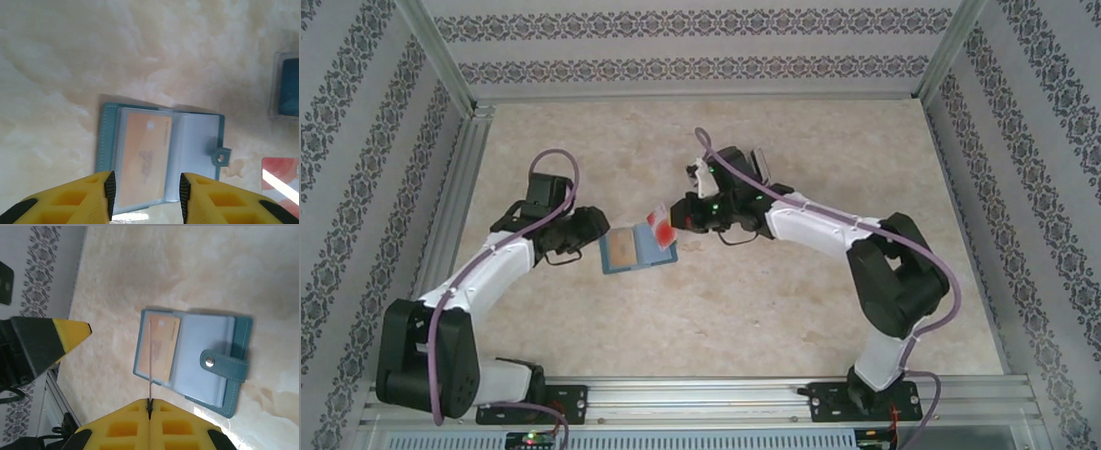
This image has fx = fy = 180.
- farther of the short teal strap at pixel [224, 365] and point [223, 308]: point [223, 308]
- point [191, 403] depth (from camera) (m): 0.223
- farthest of point [277, 251] and point [62, 259]: point [62, 259]
- point [183, 348] observed depth (m): 0.226
- range to point [237, 315] (m): 0.190
- point [71, 262] range from camera (m): 0.565
